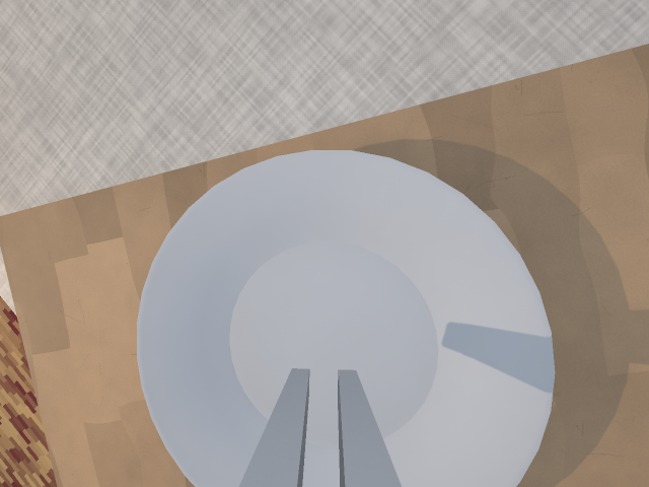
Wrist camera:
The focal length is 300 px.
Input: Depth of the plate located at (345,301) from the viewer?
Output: Estimated at 16.2 centimeters.
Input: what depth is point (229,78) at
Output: The depth is 17.1 centimeters.
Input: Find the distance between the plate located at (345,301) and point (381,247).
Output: Estimated: 3.5 centimeters.
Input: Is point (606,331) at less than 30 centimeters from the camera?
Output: Yes.
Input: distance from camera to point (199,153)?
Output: Roughly 17.7 centimeters from the viewpoint.
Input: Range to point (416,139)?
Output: Somewhere near 15.4 centimeters.
